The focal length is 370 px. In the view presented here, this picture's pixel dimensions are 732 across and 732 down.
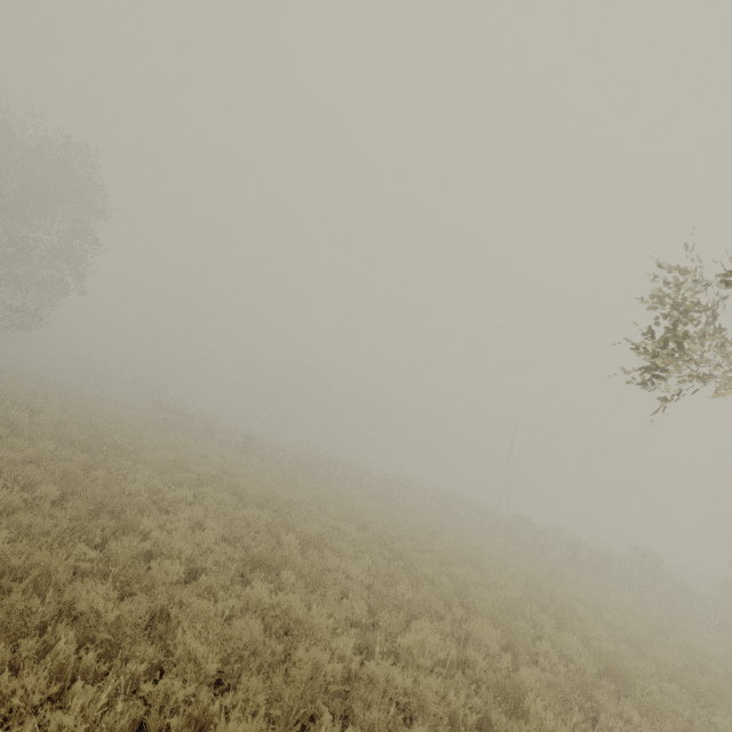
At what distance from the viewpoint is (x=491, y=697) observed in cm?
528

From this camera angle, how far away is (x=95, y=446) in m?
12.8

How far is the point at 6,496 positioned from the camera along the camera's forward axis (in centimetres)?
642

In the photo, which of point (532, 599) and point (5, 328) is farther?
point (5, 328)

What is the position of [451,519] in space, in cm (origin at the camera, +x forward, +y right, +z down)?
(2350, 547, 988)

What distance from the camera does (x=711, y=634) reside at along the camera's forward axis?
14.1 meters

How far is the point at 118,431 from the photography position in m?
16.7

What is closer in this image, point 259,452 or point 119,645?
point 119,645

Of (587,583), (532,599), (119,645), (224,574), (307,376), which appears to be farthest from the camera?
(307,376)

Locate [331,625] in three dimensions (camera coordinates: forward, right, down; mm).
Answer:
(5465, -521, 3868)

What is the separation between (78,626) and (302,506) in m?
10.1

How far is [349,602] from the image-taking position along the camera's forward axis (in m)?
6.75

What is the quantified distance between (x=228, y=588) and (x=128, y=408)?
30331 mm

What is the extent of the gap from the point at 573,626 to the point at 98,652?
1050cm

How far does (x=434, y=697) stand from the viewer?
181 inches

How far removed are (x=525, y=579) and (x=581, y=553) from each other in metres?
9.17

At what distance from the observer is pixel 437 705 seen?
4.86 metres

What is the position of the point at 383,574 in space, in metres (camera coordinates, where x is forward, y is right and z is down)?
(8.39, 0.41, 4.79)

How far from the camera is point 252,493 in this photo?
13227 millimetres

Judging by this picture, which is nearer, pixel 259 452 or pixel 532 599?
pixel 532 599

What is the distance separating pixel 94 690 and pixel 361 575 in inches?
227

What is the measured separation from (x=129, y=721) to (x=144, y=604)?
159 cm

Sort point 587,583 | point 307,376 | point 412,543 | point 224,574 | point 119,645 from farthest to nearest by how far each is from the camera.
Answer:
point 307,376 → point 587,583 → point 412,543 → point 224,574 → point 119,645
